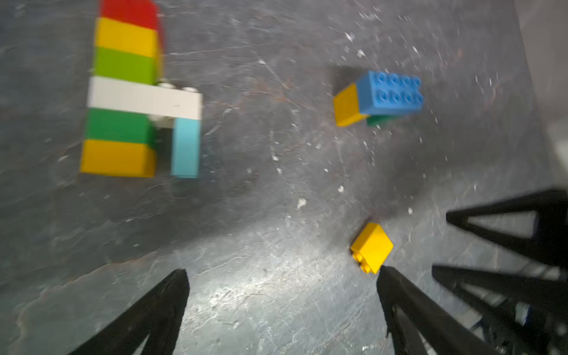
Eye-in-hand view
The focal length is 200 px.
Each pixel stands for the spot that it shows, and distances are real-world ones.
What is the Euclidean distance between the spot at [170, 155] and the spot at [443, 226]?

Approximately 13.8 in.

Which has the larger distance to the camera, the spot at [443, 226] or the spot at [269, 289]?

The spot at [443, 226].

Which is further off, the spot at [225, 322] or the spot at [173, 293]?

The spot at [225, 322].

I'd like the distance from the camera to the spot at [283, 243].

Approximately 7.6 in.

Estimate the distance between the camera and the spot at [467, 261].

Approximately 11.5 in.

